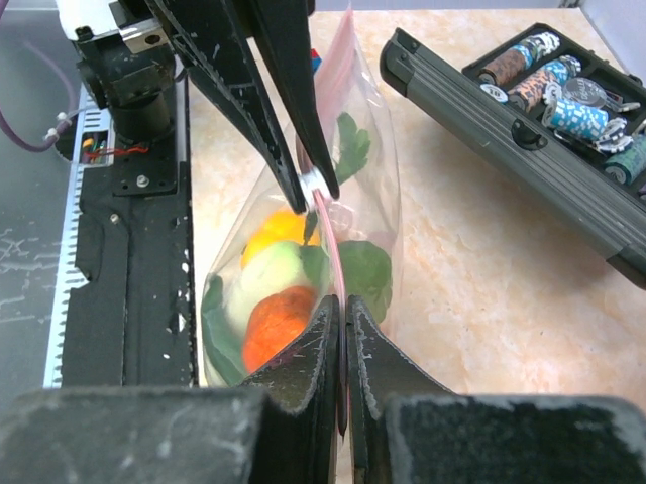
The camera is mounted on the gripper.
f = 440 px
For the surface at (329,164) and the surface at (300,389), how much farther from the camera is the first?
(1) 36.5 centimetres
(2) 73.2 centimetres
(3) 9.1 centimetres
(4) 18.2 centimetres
(3)
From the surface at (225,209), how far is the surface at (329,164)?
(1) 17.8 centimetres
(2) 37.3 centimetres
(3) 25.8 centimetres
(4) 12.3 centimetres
(2)
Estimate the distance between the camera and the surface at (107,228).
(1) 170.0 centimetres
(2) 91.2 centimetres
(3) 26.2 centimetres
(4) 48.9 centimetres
(4)
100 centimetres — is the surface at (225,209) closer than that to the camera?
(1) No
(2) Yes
(2)
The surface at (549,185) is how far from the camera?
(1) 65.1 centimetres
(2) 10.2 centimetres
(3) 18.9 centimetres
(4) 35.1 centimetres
(4)
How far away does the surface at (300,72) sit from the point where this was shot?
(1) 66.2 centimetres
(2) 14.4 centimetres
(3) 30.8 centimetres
(2)
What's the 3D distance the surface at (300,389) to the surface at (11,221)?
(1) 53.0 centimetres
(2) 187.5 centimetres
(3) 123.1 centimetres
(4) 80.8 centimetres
(1)
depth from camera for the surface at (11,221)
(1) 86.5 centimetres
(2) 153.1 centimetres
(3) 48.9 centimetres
(3)
